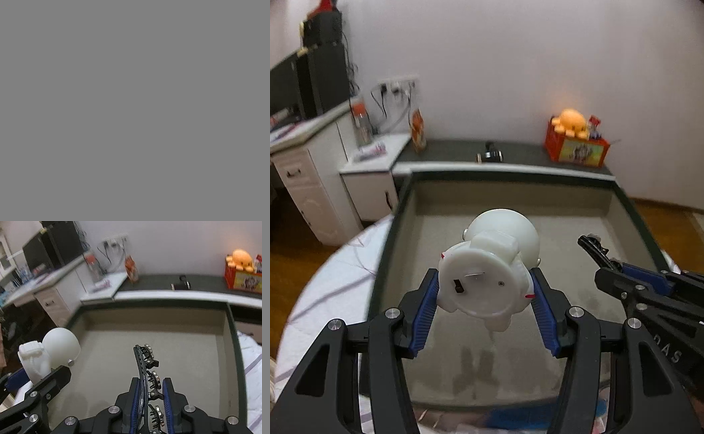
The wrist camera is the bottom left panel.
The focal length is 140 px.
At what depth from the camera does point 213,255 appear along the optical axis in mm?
865

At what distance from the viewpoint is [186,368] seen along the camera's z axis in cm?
18.7

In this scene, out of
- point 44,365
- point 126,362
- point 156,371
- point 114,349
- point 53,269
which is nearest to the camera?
point 44,365

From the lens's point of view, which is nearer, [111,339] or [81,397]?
[81,397]

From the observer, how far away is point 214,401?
0.463ft

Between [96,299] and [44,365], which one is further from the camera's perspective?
[96,299]

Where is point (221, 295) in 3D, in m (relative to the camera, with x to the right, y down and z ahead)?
(0.562, -0.222, 0.766)

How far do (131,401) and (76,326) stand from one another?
23.8 cm

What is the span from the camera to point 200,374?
0.570 feet

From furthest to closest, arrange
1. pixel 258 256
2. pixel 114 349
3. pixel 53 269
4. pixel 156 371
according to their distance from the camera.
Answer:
pixel 53 269, pixel 258 256, pixel 114 349, pixel 156 371

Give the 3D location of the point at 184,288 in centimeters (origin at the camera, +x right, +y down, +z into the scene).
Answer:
(34.0, -26.4, 87.7)

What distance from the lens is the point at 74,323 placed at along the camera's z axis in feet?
0.907

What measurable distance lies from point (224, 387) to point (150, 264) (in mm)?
1147

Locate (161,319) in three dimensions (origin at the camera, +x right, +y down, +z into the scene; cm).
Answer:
(5.2, -1.5, 24.7)

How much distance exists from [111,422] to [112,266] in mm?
1329

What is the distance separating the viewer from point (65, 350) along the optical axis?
0.447 ft

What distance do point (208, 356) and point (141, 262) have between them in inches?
43.85

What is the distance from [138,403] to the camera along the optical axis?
0.279 ft

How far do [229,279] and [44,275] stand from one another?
154.3cm

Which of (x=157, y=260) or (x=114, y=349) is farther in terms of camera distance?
(x=157, y=260)

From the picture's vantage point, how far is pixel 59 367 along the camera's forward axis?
0.395 ft

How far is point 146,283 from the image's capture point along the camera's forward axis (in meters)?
1.069

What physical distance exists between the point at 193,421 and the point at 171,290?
939 millimetres
